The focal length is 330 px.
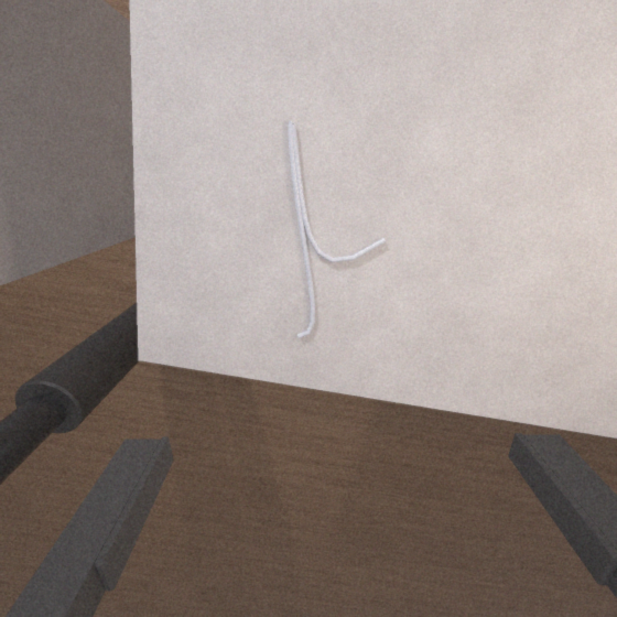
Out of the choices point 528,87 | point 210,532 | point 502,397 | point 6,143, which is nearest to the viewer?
point 528,87

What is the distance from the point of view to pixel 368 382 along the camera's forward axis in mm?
444

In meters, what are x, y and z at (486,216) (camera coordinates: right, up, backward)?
(0.194, 0.100, -0.358)

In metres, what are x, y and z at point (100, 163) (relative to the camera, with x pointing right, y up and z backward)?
(-0.503, 0.351, -0.796)

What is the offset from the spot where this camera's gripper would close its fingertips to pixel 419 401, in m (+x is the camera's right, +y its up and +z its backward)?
(0.143, -0.085, -0.349)

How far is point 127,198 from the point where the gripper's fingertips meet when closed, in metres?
1.05

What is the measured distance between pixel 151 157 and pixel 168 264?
0.12 metres

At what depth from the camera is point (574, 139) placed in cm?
32.8

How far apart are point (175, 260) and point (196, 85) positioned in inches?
7.07

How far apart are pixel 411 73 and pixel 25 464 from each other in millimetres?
2051

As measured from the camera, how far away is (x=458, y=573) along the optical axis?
5.686 feet

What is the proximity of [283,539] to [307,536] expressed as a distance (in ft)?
0.41

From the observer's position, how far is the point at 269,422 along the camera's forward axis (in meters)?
1.37

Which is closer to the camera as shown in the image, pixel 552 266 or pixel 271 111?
pixel 271 111

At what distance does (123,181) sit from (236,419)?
960 mm

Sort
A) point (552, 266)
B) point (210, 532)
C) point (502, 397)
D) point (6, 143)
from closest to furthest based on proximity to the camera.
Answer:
point (552, 266) < point (502, 397) < point (6, 143) < point (210, 532)

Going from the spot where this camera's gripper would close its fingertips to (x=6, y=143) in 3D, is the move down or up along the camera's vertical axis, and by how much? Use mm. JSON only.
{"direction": "up", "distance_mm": 319}

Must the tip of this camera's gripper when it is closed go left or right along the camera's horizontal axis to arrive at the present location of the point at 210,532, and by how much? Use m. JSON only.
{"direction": "left", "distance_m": 0.501}

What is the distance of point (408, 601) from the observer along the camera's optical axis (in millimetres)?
1838

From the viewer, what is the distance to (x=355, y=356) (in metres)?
0.43

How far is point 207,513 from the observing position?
1.60 m

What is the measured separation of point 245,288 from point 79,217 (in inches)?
23.80

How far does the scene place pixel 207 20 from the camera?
0.30 meters

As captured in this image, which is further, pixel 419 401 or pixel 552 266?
pixel 419 401

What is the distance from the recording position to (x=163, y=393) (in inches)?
52.35

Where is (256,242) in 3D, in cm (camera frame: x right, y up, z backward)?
(-6.0, 7.5, -37.5)

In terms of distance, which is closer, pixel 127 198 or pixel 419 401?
pixel 419 401
